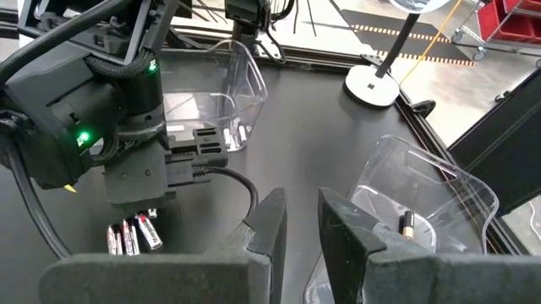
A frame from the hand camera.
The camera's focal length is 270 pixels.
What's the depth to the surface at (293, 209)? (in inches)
About 15.8 inches from the camera.
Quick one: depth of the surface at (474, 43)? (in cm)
376.3 centimeters, roughly.
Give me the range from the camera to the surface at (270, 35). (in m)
I'd estimate 0.635 meters.
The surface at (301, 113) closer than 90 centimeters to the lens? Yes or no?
yes
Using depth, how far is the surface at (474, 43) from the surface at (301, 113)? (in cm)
Roughly 445.7 centimeters in a straight line.
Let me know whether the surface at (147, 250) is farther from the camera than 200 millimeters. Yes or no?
yes
